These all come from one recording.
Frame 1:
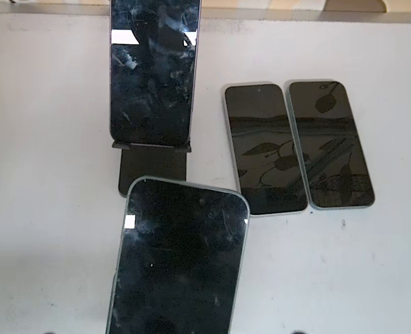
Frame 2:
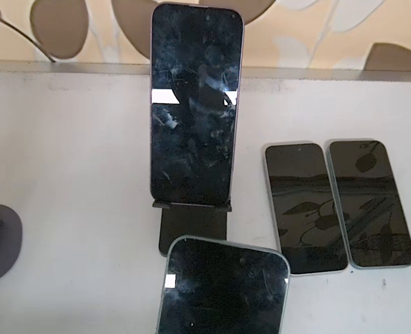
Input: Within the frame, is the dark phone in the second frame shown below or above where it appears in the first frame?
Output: Below.
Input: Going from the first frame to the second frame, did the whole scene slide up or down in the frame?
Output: Down.
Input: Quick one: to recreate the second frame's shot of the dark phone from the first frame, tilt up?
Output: Yes.
